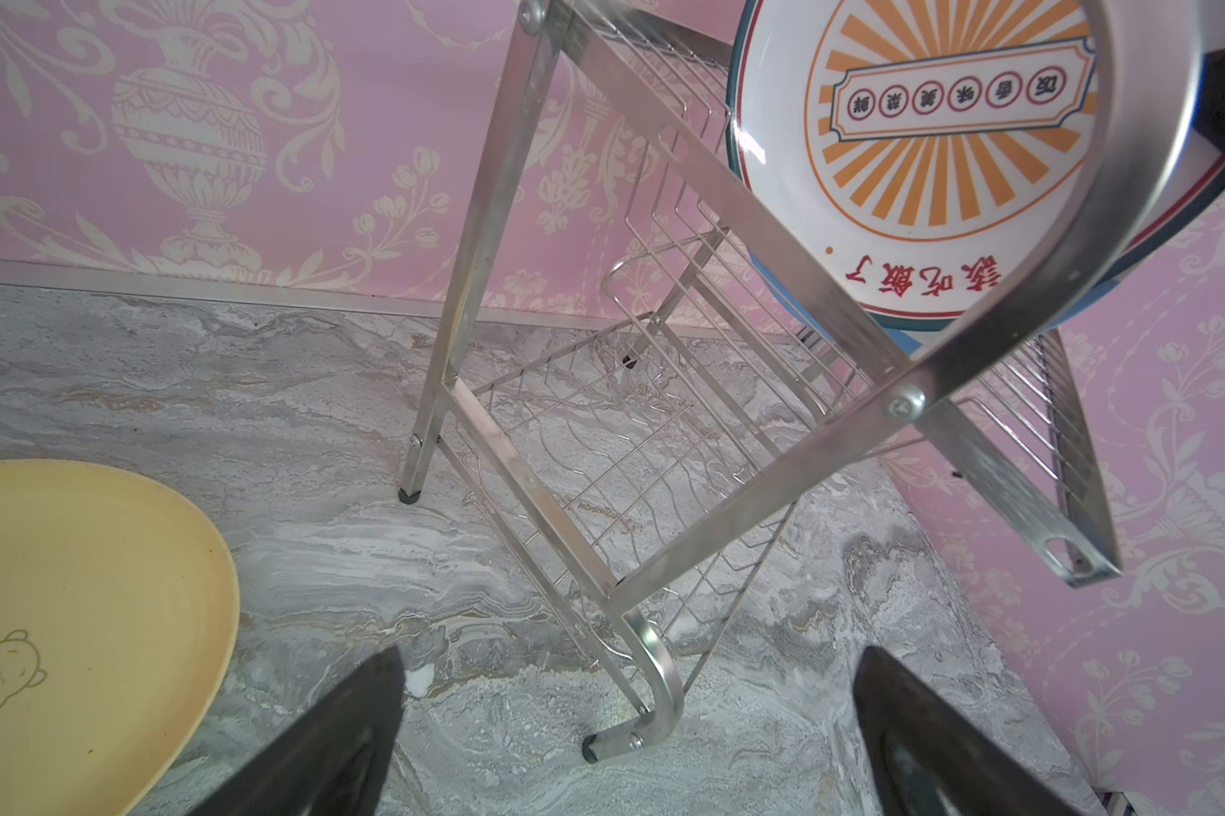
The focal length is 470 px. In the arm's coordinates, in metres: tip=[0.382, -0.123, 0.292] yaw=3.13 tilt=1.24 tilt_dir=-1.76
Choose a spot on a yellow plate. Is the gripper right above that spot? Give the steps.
Yellow plate: pixel (101, 563)
Going straight down, the gripper lands at: (403, 794)
Offset right in the image ≈ -0.192 m
Offset up in the image ≈ 0.092 m
Image right, in the arm's axes = (cos(yaw), sin(yaw)) = (cos(3.13), sin(3.13)) = (-1.000, 0.012)
Image up, in the arm's axes = (-sin(yaw), cos(yaw)) = (-0.012, -1.000)
Move = offset right × image right + offset up × image up = -0.192 × (-1.000, 0.012) + 0.092 × (-0.012, -1.000) = (0.191, -0.094) m
Target = tip + move = (0.382, -0.123) + (0.191, -0.094) = (0.573, -0.217) m
Length of the move = √(0.191² + (-0.094)²) = 0.213 m
Lined up (within 0.02 m)? 0.213 ≥ 0.02, so no
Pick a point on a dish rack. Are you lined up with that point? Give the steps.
Dish rack: pixel (641, 453)
Going straight down, the gripper lands at: (403, 794)
Offset right in the image ≈ 0.169 m
Offset up in the image ≈ 0.290 m
Image right, in the arm's axes = (cos(yaw), sin(yaw)) = (cos(3.13), sin(3.13)) = (-1.000, 0.012)
Image up, in the arm's axes = (-sin(yaw), cos(yaw)) = (-0.012, -1.000)
Move = offset right × image right + offset up × image up = 0.169 × (-1.000, 0.012) + 0.290 × (-0.012, -1.000) = (-0.172, -0.288) m
Target = tip + move = (0.382, -0.123) + (-0.172, -0.288) = (0.210, -0.411) m
Length of the move = √((-0.172)² + (-0.288)²) = 0.335 m
Lined up (within 0.02 m)? 0.335 ≥ 0.02, so no
